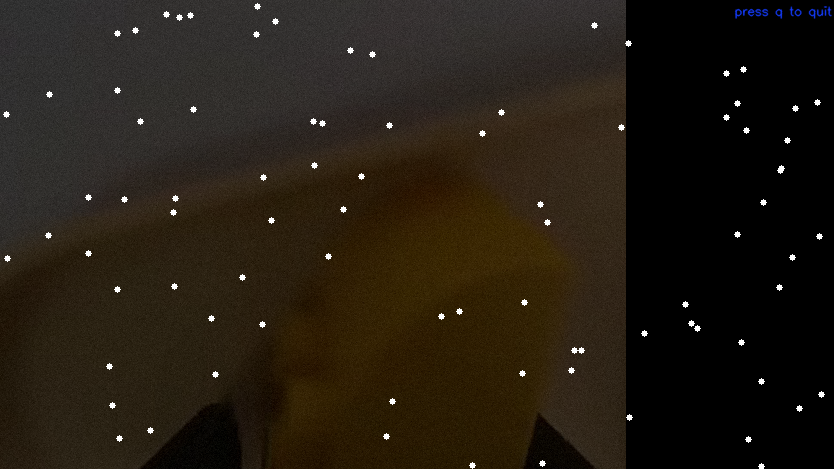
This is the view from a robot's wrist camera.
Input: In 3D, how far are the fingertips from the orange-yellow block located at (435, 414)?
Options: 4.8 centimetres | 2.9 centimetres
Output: 2.9 centimetres
